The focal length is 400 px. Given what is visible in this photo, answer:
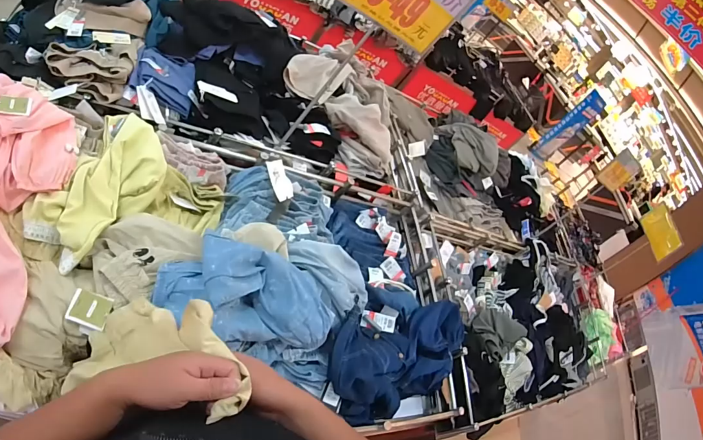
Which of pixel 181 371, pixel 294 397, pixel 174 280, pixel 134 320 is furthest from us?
pixel 174 280

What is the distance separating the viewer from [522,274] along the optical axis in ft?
5.807

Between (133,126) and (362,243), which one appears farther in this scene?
(362,243)

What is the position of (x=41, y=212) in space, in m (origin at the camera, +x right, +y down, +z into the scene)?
(-0.587, -0.007, 0.594)

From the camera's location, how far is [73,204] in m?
0.649

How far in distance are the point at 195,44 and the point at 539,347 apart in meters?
1.726

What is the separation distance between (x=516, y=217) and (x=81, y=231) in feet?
6.570

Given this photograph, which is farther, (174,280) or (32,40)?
(32,40)

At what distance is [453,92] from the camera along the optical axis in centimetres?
318.2

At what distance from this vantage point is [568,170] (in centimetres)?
814.4

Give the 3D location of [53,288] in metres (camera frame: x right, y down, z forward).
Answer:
(-0.509, 0.132, 0.547)

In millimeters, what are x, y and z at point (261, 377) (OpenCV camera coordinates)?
(-103, 196, 458)

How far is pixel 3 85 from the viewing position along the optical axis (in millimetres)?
570

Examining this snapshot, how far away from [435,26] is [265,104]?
0.599 metres

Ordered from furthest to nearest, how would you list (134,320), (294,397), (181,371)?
(134,320)
(294,397)
(181,371)

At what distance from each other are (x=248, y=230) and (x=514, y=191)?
69.14 inches

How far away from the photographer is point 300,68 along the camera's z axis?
1343mm

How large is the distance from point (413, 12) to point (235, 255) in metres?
0.687

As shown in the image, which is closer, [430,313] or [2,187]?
[2,187]

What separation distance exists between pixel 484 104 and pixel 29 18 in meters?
3.384

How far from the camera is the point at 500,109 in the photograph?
3.322 metres

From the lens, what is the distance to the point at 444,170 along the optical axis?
181.0 centimetres

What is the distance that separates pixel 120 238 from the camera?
26.96 inches
